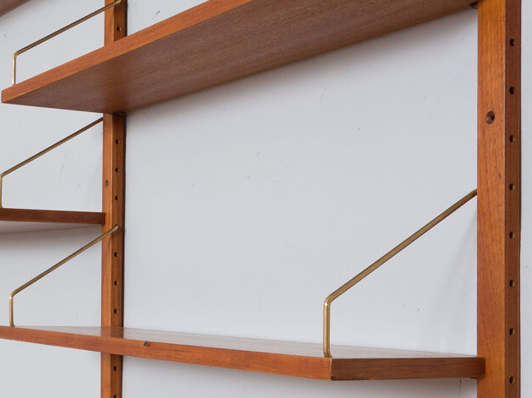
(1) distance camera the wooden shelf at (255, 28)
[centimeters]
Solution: 161.2
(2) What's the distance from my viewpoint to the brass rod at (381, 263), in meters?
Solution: 1.418
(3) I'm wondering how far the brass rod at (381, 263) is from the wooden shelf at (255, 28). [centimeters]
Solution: 32.2
